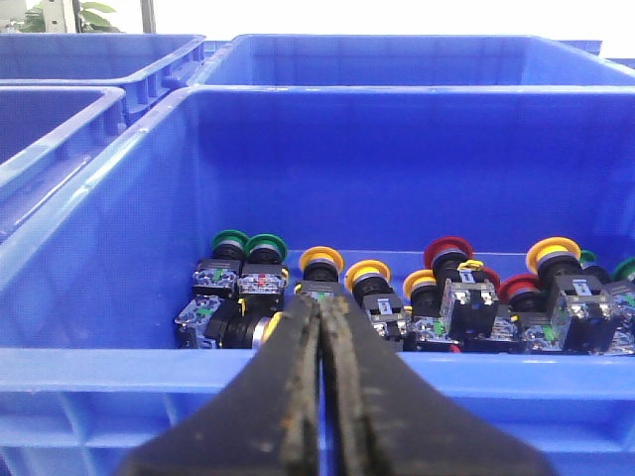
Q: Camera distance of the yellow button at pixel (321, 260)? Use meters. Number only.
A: 0.407
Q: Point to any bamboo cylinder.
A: Not in view.
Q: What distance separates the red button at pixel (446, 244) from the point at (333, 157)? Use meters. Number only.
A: 0.122
